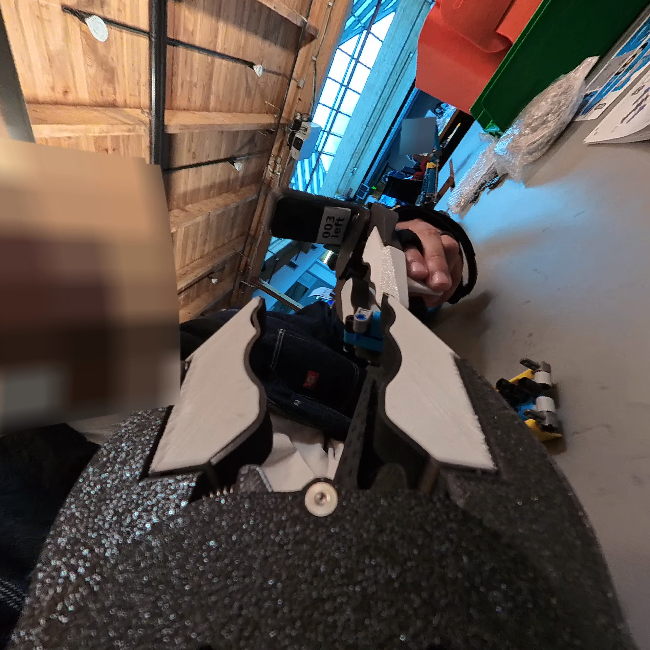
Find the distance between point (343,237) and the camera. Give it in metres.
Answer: About 0.288 metres
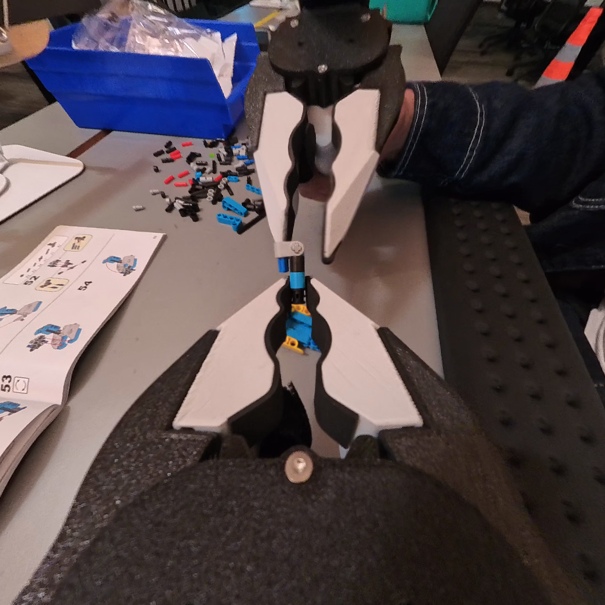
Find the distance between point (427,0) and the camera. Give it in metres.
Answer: About 0.883 metres
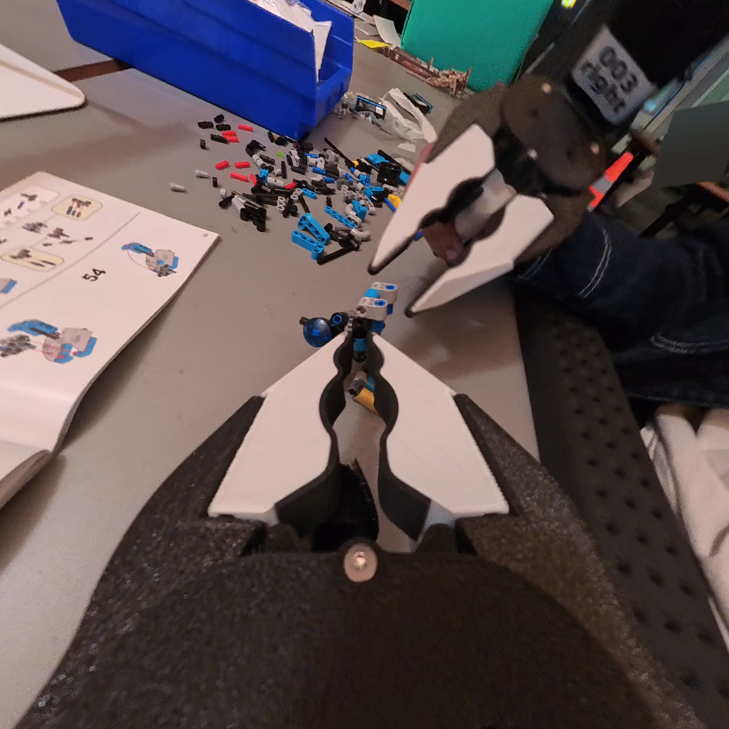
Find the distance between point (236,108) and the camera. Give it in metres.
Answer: About 0.367 metres
